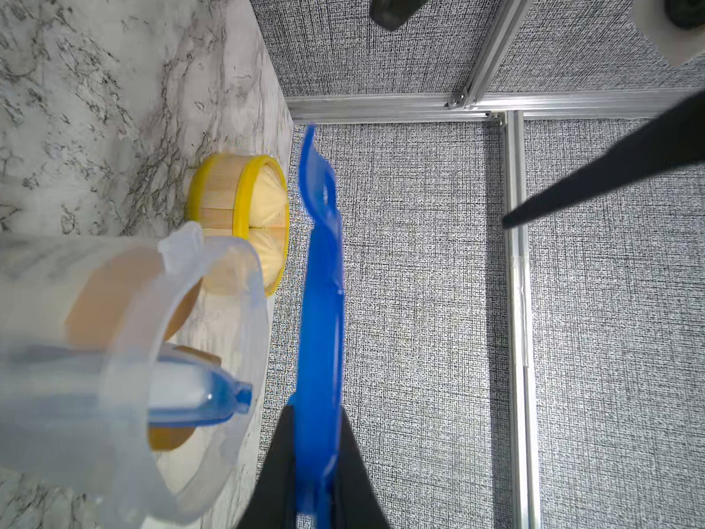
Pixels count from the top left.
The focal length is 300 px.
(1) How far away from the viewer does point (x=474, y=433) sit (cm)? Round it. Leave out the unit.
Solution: 60
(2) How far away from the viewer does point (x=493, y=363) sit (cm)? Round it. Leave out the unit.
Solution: 62
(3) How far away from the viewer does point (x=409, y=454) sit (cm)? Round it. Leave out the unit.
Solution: 59
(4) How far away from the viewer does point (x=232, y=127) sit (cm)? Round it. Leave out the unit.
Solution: 37
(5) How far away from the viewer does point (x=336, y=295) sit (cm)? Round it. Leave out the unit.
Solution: 7
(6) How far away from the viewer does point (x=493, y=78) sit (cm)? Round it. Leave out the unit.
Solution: 63
